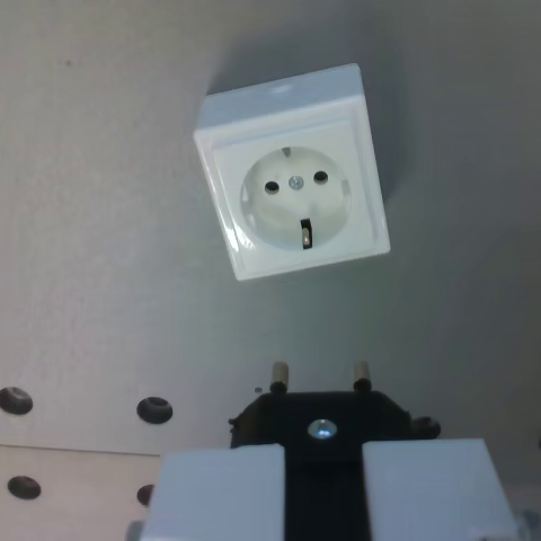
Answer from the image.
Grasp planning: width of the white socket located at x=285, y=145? 5.8 cm
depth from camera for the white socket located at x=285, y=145 23.1 cm
